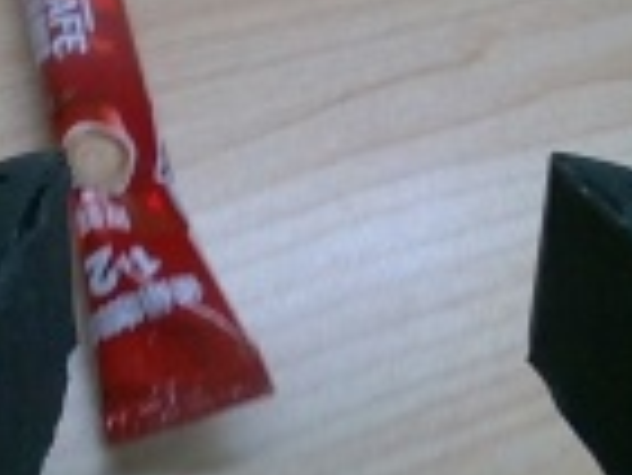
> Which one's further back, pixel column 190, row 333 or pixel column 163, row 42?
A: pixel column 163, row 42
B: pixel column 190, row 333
A
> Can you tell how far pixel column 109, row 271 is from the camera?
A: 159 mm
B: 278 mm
A
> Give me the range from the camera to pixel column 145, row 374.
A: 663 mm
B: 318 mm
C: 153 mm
C
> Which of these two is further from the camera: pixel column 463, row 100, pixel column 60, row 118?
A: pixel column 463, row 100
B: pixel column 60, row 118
A
